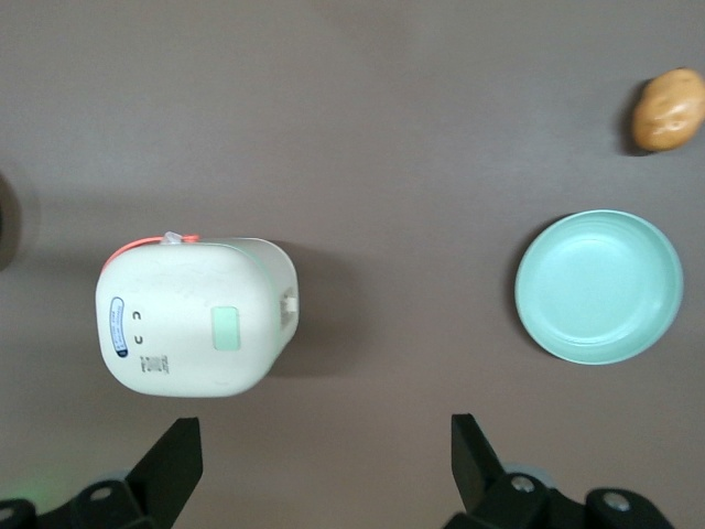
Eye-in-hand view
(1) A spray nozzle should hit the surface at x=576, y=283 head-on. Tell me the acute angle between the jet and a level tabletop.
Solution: approx. 89°
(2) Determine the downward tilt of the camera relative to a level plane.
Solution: approx. 81°
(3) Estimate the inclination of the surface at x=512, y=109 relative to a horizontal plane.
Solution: approx. 0°
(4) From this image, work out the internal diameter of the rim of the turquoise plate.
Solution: approx. 0.19m
